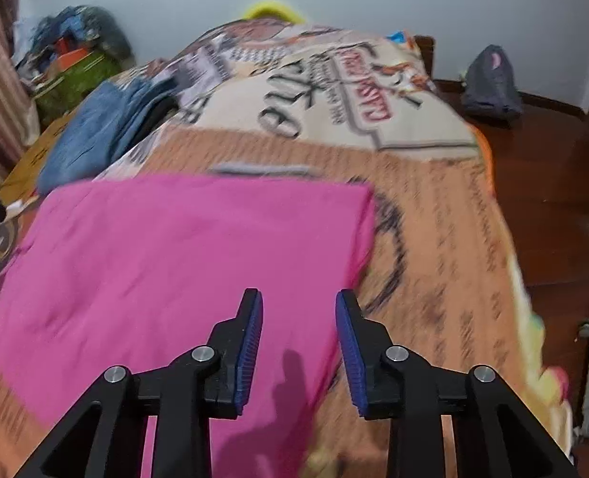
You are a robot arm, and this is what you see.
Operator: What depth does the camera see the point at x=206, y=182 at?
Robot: I'd estimate 10.0 inches.
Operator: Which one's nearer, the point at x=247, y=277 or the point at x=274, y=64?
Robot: The point at x=247, y=277 is closer to the camera.
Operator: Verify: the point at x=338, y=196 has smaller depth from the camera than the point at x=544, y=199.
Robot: yep
